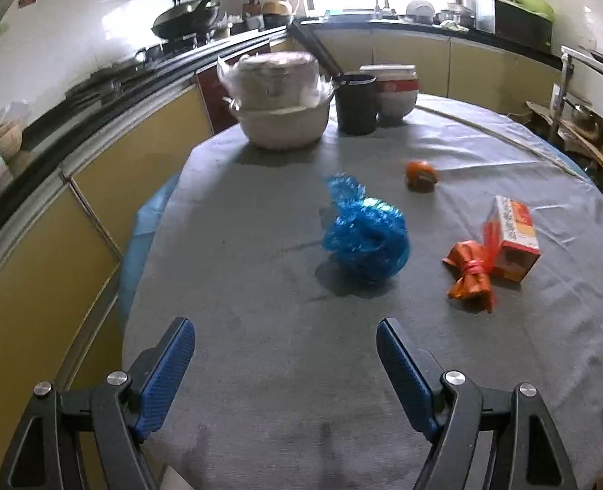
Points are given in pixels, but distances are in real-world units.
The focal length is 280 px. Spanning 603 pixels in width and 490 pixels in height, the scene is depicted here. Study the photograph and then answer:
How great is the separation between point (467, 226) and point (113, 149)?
0.562 meters

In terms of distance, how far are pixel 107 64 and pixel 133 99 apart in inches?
29.17

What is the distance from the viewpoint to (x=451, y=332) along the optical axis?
217mm

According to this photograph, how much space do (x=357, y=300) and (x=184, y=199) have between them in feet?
0.943

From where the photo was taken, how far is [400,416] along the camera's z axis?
176mm

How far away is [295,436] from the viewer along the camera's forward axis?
17.5 centimetres

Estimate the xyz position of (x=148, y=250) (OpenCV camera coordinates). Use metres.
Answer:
(-0.197, 0.007, 0.323)

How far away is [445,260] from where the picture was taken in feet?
0.881

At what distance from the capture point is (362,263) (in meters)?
0.237

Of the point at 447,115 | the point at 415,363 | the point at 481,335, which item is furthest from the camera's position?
the point at 447,115

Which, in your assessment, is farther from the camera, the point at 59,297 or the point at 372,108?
the point at 372,108

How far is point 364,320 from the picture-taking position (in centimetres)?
23.8

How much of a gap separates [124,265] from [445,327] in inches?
14.74

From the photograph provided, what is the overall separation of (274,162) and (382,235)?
269 millimetres

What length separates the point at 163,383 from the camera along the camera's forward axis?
0.078 m

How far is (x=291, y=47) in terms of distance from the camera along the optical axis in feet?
4.055

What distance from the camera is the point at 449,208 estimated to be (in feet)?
1.063

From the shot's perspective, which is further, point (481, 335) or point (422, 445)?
point (481, 335)

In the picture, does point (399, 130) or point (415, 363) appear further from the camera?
point (399, 130)

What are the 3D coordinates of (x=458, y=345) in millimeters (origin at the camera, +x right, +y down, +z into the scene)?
(139, 87, 207)

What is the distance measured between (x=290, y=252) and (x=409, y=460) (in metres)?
0.234

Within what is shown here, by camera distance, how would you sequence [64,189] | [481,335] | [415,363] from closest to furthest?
[415,363]
[481,335]
[64,189]

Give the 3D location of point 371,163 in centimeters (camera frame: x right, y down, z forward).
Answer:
(10.8, -12.4, 40.7)
